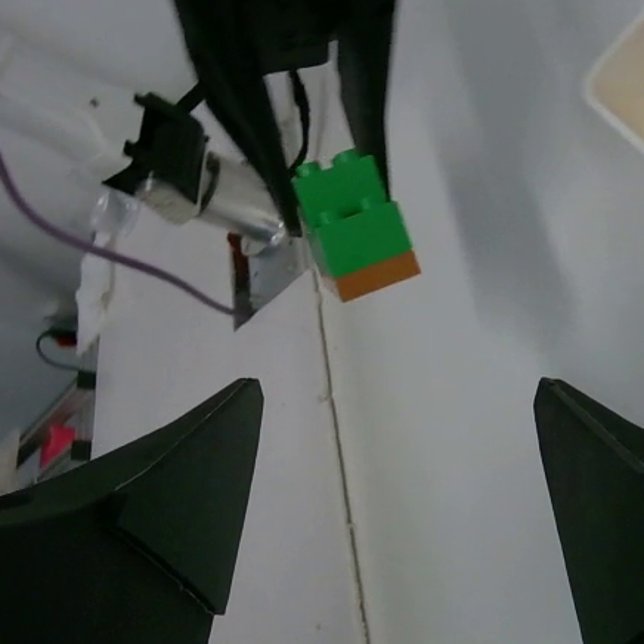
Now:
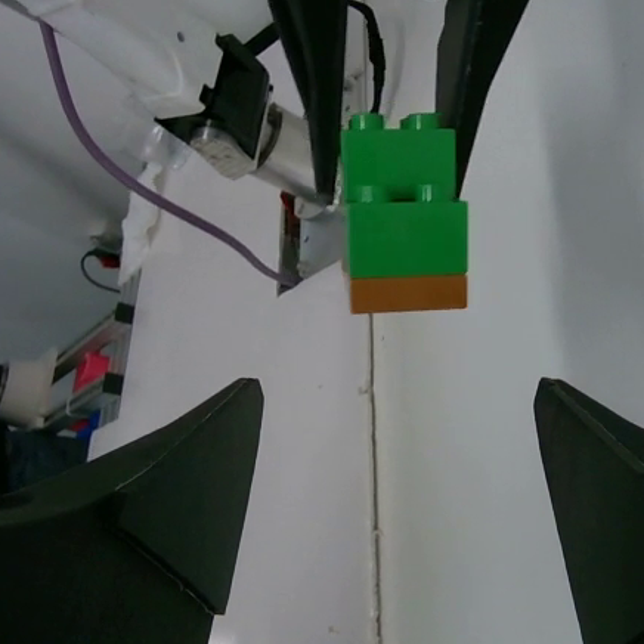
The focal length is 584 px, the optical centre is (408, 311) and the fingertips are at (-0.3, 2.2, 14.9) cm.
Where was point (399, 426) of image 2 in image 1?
[359, 423]
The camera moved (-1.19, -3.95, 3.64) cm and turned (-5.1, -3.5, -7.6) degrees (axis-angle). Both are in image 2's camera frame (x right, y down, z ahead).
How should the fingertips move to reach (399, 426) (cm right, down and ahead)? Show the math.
Same point in image 1: (359, 423)
Lens distortion: small
Corrected for the turn = (359, 423) rotated by (5.1, 3.5, 7.6) degrees = (384, 365)
Parallax in y = 365 - 426 = -61 px
Pixels from centre = 365 - 311 = 54 px
Depth = (focal length · move down - pixels from centre · move ahead) / parallax = (584 · (-3.95) - 54 · 3.64) / (-61) = (-2306.8 - 196.56) / (-61) = -2503.36 / (-61) = 41.0 cm
Right of the camera = (x - centre x) · depth / focal length = (399 - 408) · 41.0 / 584 = -0.6 cm
Down from the camera = (y - centre y) · depth / focal length = (426 - 311) · 41.0 / 584 = 8.1 cm
From the fingertips = (right, down, depth) - fingertips = (-0.6, 8.1, 41.0) - (-0.3, 2.2, 14.9) = (-0.3, 5.9, 26.1) cm
Is that point where the fingertips would close? no
